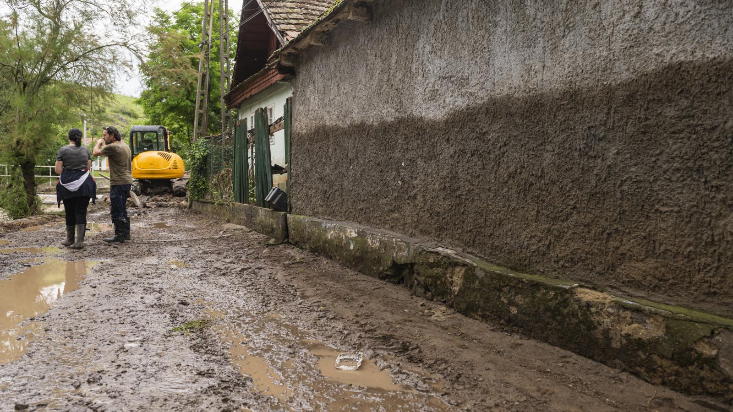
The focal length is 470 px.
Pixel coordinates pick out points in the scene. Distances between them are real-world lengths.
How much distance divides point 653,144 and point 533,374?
149 centimetres

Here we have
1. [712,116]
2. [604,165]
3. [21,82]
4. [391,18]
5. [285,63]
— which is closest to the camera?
[712,116]

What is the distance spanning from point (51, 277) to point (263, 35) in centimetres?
1094

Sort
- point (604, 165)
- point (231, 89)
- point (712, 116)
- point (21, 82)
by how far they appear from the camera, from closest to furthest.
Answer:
point (712, 116)
point (604, 165)
point (21, 82)
point (231, 89)

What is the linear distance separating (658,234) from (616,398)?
92 cm

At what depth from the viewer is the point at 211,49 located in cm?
2742

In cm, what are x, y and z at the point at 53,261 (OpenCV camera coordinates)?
(-419, 75, 634)

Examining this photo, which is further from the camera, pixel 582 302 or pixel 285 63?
pixel 285 63

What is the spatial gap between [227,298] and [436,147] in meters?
2.53

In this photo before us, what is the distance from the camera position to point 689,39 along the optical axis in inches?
97.8

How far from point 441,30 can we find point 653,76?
7.24ft

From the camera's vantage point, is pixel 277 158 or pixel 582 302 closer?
pixel 582 302

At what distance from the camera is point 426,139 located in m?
4.65

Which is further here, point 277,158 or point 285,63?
point 277,158

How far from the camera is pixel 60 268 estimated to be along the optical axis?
233 inches

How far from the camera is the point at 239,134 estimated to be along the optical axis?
34.1 ft

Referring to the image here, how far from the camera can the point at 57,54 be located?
11.6m

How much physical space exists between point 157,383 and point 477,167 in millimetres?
2798

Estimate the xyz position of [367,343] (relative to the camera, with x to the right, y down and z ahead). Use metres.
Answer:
(0.00, 1.00, 3.44)

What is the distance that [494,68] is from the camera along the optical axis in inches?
149

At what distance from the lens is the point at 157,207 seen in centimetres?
1619

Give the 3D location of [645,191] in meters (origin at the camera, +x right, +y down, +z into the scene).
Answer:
(1.58, -0.08, 2.69)

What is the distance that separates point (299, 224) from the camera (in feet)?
23.6
